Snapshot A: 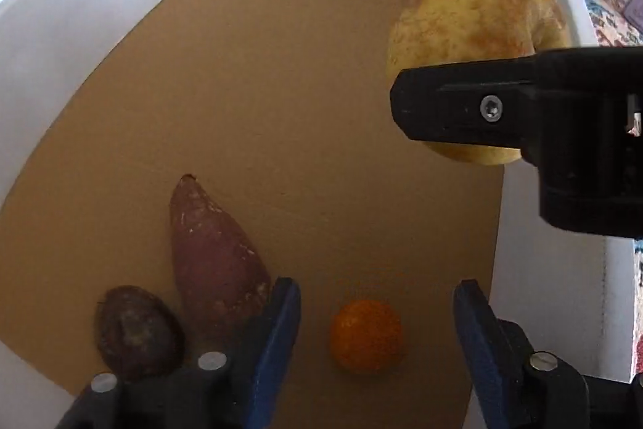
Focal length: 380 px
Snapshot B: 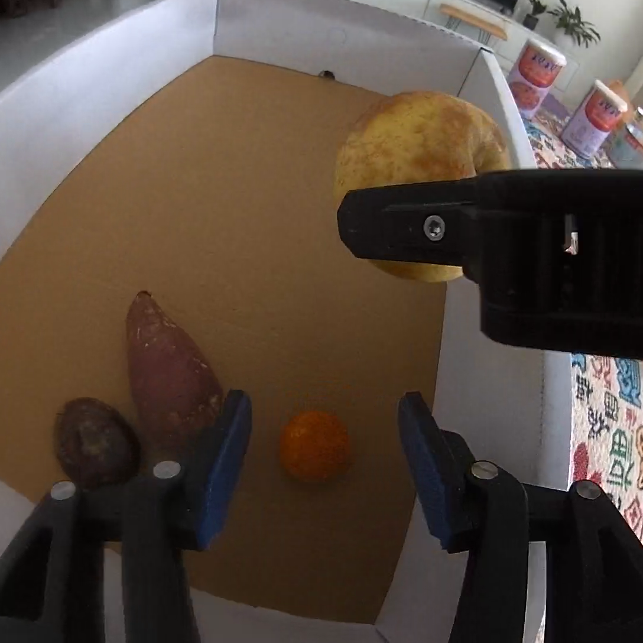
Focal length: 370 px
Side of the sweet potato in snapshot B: left.
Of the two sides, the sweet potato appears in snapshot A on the left.
